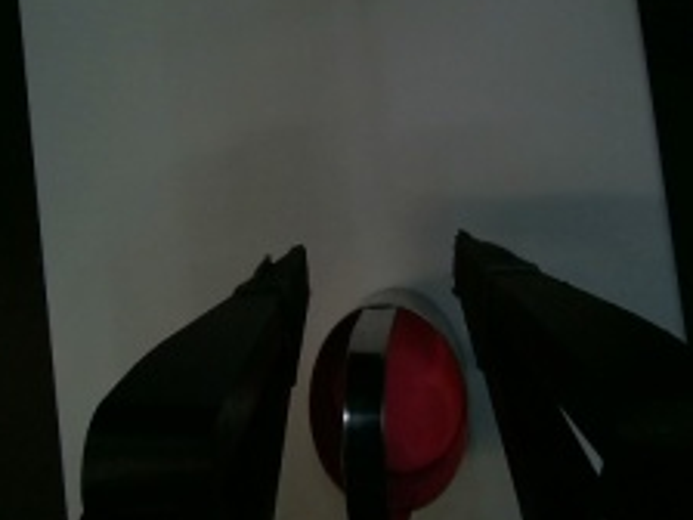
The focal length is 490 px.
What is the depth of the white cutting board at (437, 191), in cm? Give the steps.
Real span ≈ 27.2 cm
Endpoints: (45, 229), (658, 171)
Span in the image = √((658 − 45)² + (229 − 171)²) = 616 px
Depth = focal length × real span ÷ span in the image = 490 × 27.2 ÷ 616 = 21.6 cm
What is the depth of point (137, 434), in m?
0.071
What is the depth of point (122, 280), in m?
0.225
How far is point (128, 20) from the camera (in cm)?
22.8
